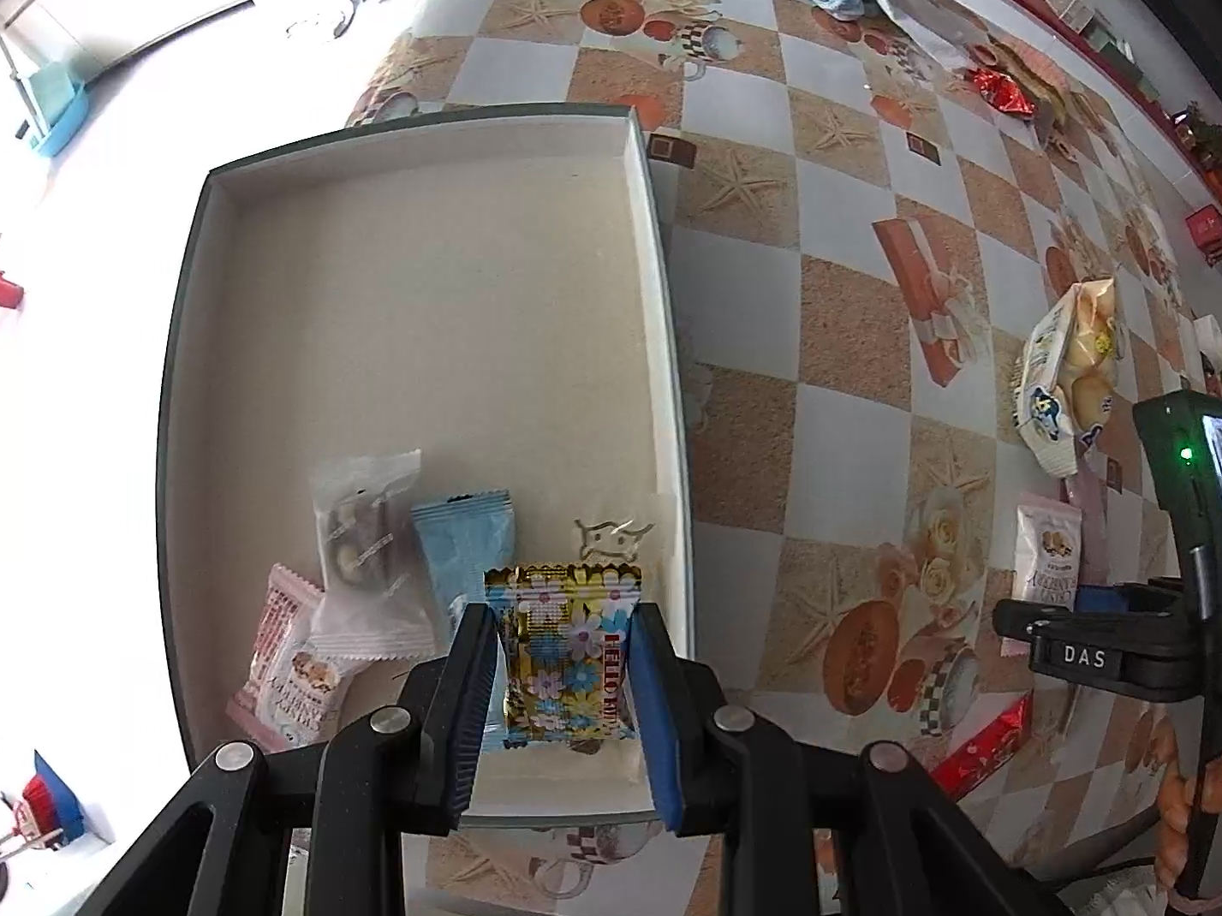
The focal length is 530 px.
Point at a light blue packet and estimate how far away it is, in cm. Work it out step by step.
Pixel: (466, 541)
Edge pixels: (428, 574), (514, 549)
Size in pixels = √((514 − 428)² + (574 − 549)²) = 90 px
Real size ≈ 3.3 cm
Depth = focal length × real size / size in pixels = 530 × 3.3 / 90 = 19.4 cm
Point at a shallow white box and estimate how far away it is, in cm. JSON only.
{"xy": [434, 161], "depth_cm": 21.1}
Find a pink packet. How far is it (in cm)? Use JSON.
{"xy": [290, 666], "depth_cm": 17.5}
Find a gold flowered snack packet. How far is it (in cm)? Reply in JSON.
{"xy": [569, 651], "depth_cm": 11.9}
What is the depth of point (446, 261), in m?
0.21
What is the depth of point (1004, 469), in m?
0.20
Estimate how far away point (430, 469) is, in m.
0.20
